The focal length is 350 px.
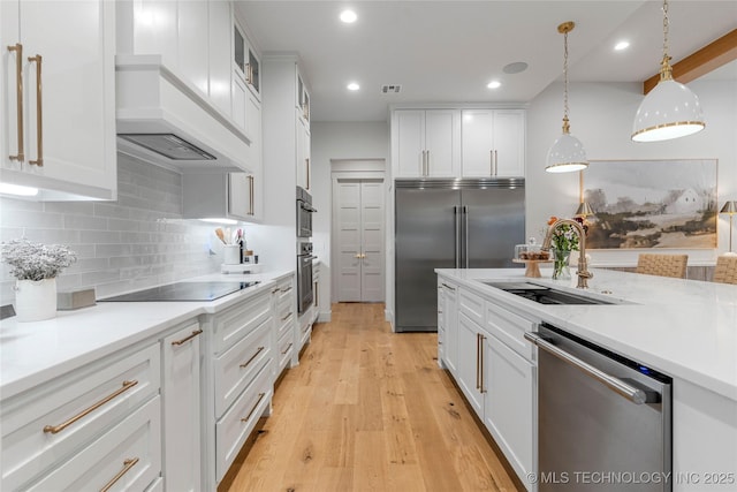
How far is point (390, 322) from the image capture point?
486 centimetres

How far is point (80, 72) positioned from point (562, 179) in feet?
16.8

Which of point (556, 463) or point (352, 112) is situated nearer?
point (556, 463)

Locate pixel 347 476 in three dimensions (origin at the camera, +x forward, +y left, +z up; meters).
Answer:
(1.70, 0.10, -1.13)

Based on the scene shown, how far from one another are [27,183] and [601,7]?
3.57 metres

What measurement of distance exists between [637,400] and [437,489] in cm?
119

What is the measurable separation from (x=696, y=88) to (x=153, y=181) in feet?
21.7

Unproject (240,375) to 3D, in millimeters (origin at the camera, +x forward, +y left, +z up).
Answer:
(1716, 635, -638)

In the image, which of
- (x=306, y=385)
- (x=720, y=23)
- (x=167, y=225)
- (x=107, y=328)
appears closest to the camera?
(x=107, y=328)

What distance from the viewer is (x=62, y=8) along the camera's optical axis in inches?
41.4

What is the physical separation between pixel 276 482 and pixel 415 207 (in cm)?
335

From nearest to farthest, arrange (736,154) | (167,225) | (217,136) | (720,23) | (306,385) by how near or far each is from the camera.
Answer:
(217,136)
(167,225)
(306,385)
(720,23)
(736,154)

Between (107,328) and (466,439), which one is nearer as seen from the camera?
(107,328)

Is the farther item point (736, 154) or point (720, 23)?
point (736, 154)

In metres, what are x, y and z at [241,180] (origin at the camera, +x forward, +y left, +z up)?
(2.62, 0.96, 0.50)

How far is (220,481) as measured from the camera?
1.53 meters

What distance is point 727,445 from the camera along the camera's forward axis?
611 millimetres

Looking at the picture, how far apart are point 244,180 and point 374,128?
3.10 meters

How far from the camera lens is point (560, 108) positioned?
476 cm

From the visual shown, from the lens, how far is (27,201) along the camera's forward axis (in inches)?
50.9

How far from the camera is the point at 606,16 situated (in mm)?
2738

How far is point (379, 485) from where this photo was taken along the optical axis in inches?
64.4

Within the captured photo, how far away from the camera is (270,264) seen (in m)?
3.21
